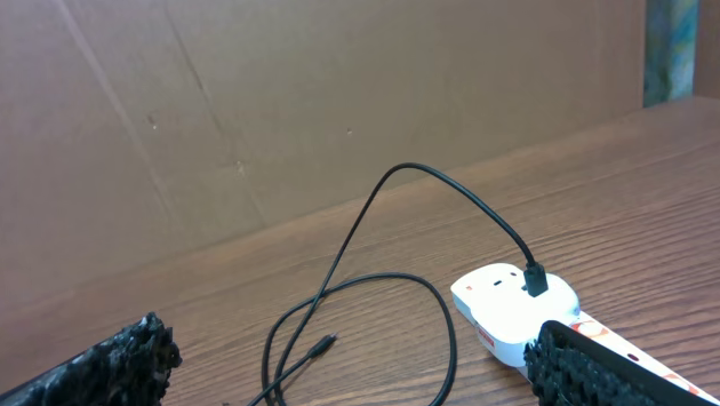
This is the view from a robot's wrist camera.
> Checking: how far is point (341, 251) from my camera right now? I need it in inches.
18.7 inches
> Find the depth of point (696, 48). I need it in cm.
58.0 centimetres
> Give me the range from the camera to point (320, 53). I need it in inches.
22.1 inches
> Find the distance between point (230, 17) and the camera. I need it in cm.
53.8 centimetres
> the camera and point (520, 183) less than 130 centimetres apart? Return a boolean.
True
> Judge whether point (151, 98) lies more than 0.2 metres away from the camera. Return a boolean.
True
